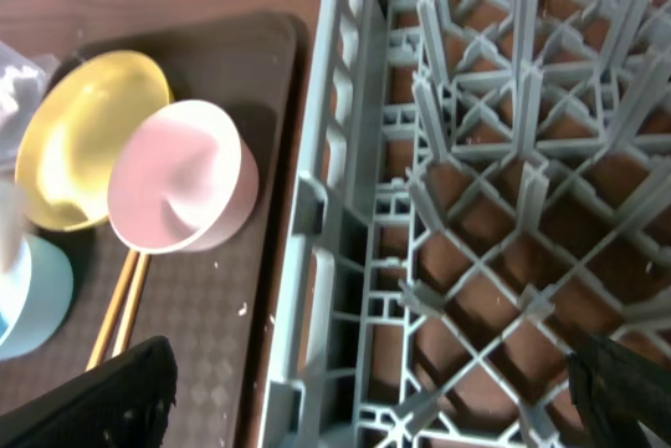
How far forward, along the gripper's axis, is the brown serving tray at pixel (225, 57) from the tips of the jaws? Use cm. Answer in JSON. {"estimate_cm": 33.8}
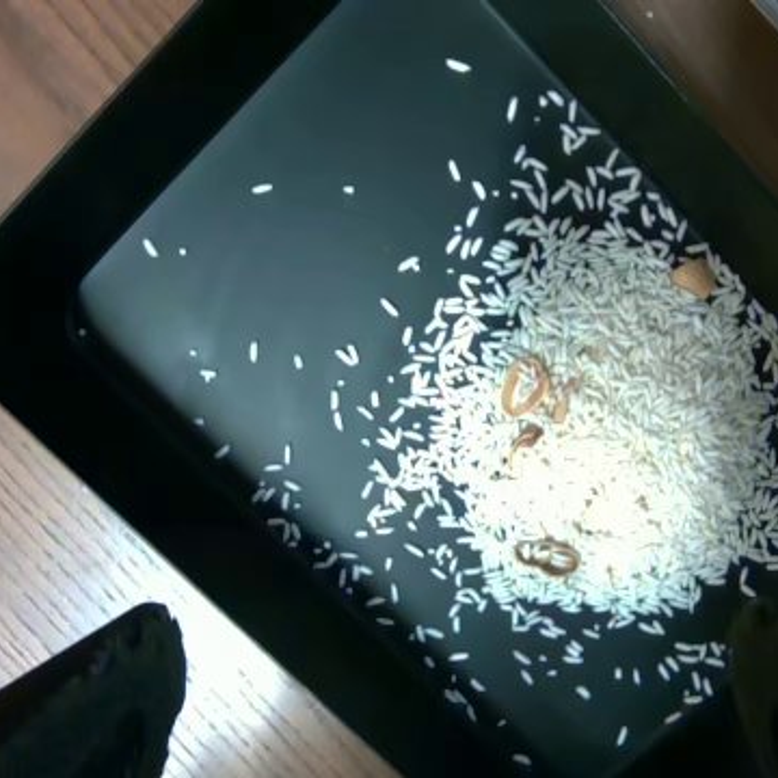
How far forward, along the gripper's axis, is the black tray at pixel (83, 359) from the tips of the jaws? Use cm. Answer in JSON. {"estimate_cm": 13.6}
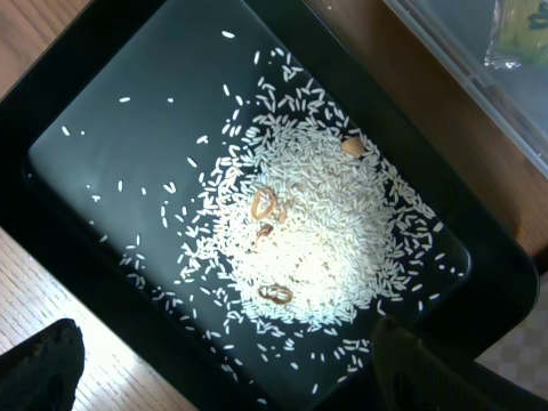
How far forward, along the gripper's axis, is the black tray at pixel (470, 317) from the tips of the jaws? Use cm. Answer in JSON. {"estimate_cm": 9.6}
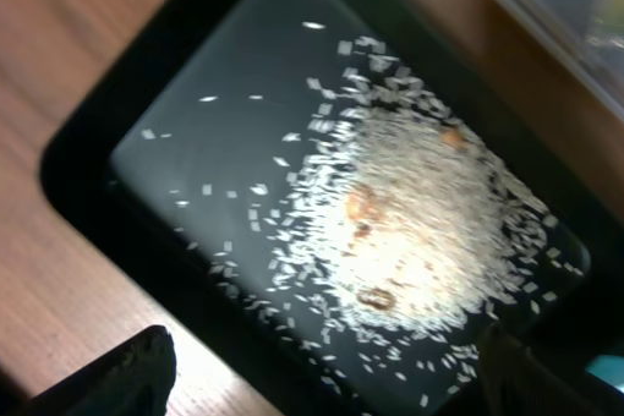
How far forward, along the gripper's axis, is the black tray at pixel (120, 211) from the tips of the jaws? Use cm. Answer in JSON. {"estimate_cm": 13.3}
